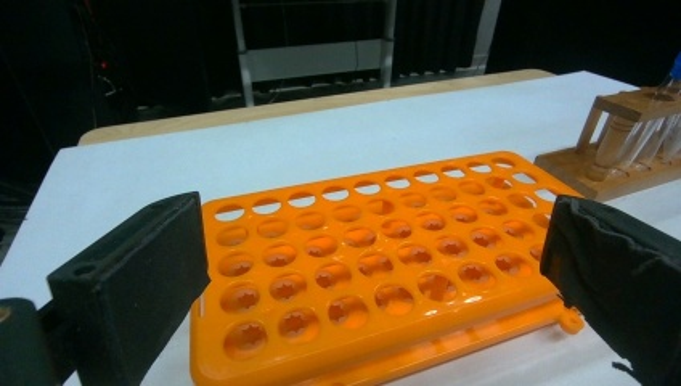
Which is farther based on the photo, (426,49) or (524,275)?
(426,49)

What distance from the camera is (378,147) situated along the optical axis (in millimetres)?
386

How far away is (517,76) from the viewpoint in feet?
2.16

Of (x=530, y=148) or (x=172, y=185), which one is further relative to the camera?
(x=530, y=148)

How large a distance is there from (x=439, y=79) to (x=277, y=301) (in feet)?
8.48

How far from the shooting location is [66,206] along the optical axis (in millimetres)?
295

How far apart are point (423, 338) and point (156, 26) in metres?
1.81

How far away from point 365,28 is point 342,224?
217.6 centimetres

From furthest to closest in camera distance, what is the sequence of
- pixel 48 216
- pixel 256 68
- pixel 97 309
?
pixel 256 68 → pixel 48 216 → pixel 97 309

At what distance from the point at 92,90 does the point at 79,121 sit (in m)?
0.12

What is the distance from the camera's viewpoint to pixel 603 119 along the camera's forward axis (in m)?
0.44

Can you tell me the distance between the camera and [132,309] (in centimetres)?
6.4

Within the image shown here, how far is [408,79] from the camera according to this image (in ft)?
8.08

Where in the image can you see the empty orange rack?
(378, 258)

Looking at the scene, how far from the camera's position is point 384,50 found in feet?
5.99

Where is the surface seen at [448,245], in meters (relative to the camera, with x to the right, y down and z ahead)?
(0.061, 0.029, 0.196)

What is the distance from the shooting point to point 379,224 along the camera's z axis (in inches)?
8.07

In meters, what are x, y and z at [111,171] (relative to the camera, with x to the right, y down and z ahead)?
(-0.225, -0.022, 0.340)
